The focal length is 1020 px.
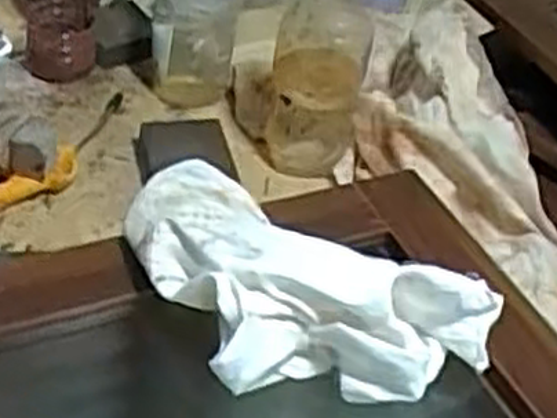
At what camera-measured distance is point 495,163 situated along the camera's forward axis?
782mm

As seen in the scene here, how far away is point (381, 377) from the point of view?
0.50m

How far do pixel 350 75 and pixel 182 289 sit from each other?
1.167ft

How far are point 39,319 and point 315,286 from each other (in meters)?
0.14

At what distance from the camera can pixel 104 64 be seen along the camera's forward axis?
3.159 feet

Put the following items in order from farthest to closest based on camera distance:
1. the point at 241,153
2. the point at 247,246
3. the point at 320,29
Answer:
the point at 241,153 > the point at 320,29 > the point at 247,246

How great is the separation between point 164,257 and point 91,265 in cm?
5.0

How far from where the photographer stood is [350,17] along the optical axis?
30.78 inches

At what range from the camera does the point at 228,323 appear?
0.50 meters

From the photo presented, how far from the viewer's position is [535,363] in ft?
1.80

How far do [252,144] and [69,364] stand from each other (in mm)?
365

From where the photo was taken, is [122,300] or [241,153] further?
[241,153]

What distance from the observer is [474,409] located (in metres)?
0.55

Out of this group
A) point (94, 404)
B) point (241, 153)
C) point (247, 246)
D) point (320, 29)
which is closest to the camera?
point (247, 246)

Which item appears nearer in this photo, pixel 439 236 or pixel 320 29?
pixel 439 236

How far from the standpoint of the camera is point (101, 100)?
92.5 centimetres

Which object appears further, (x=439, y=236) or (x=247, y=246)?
(x=439, y=236)

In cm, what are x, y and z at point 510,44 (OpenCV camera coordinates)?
(19.1, -13.5, 85.0)

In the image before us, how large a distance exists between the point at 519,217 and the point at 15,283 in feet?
1.33

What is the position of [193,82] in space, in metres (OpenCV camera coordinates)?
(-0.078, -0.117, 0.936)

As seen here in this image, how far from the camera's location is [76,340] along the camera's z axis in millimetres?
554

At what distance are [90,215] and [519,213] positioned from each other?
13.09 inches

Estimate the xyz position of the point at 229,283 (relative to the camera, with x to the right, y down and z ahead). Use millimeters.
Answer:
(-24, 36, 494)
